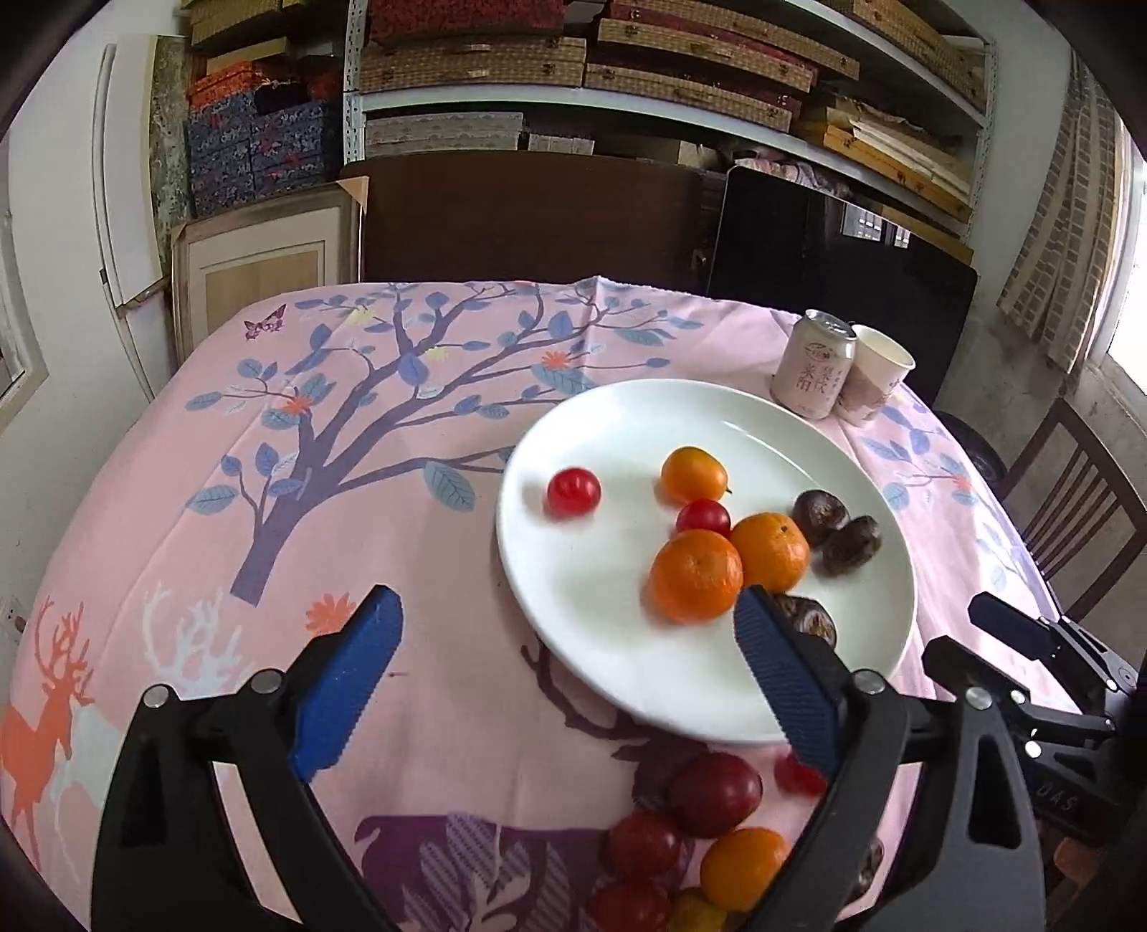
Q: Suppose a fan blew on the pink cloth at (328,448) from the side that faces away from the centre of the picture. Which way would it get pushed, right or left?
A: right
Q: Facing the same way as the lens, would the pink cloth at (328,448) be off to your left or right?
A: left
